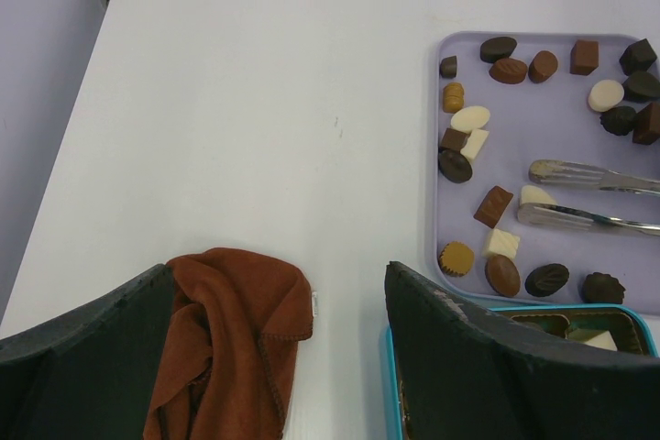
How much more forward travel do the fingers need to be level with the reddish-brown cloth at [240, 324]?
roughly 6.6 centimeters
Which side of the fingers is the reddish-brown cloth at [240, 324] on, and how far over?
3.4 centimeters to the left
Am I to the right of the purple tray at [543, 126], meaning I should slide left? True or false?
false
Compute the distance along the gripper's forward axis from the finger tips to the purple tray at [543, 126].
roughly 24.9 centimeters
